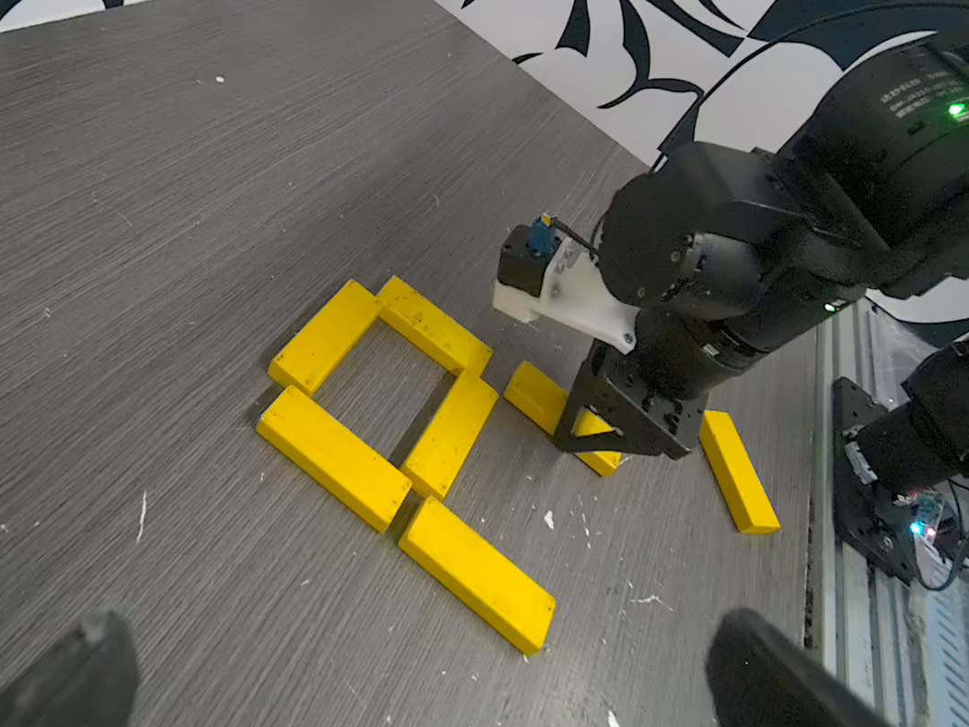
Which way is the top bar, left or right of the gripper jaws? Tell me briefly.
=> With respect to the fingers, the top bar is located on the left.
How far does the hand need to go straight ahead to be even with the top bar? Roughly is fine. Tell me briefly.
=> The along-axis distance from the fingertips to the top bar works out to 0.27 meters.
